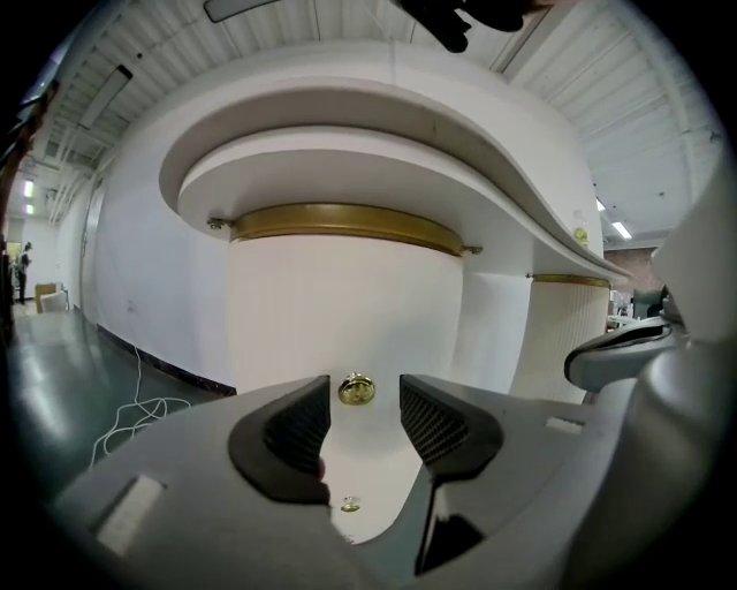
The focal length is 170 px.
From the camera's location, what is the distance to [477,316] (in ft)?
1.958

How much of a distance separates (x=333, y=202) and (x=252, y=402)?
0.137m

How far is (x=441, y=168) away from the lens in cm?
7.8

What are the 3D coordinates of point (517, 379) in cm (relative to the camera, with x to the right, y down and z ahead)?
(56.8, 32.3, 50.2)

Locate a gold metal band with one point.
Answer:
(347, 220)

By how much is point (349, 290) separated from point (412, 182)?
0.293ft

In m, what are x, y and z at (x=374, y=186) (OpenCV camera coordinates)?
(0.005, -0.077, 0.111)

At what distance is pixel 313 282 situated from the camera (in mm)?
109

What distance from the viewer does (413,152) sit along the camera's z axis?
71 mm

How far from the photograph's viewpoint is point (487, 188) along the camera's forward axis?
0.298 ft

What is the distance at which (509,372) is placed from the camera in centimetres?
58.0

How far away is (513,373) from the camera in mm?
568

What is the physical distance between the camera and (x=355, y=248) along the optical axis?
12.5cm

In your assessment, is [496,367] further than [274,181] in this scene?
Yes

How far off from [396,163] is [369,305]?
0.323ft

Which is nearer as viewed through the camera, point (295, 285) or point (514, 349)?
point (295, 285)

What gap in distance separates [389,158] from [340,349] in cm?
12.5

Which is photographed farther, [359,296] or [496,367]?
[496,367]
